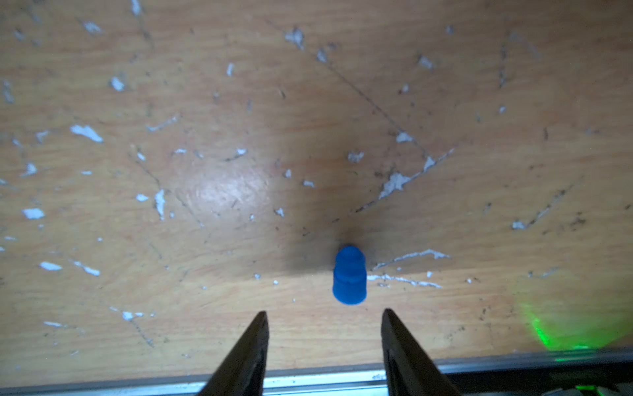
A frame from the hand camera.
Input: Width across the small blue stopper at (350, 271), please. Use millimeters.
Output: about 14 millimeters
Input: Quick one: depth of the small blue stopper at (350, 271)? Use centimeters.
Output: about 9.4 centimeters
